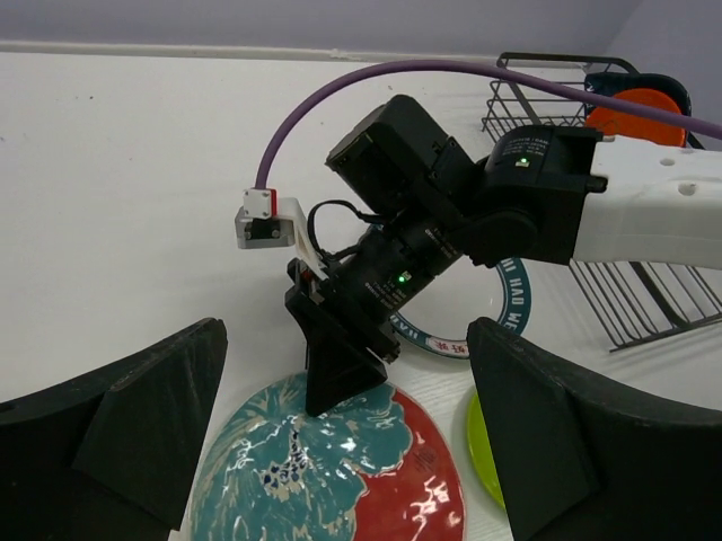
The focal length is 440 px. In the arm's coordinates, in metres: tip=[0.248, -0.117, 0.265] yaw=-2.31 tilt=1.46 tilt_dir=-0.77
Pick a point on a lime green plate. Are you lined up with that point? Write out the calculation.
Lime green plate: at (477, 436)
Spot straight below the gripper: (281, 458)
Error right in the image ≈ 0.177 m
Error up in the image ≈ 0.025 m
Image right, in the arm's axes = (cos(yaw), sin(yaw)) = (cos(-2.31), sin(-2.31)) = (-0.674, -0.739)
Image up, in the arm's axes = (-sin(yaw), cos(yaw)) = (0.739, -0.674)
Move = error right × image right + error up × image up = 0.177 × (-0.674, -0.739) + 0.025 × (0.739, -0.674) = (-0.101, -0.148) m
Goal = tip + move = (0.248, -0.117) + (-0.101, -0.148) = (0.147, -0.265) m
Distance to move = √((-0.101)² + (-0.148)²) = 0.179 m
Lined up (within 0.02 m)? 0.179 ≥ 0.02, so no
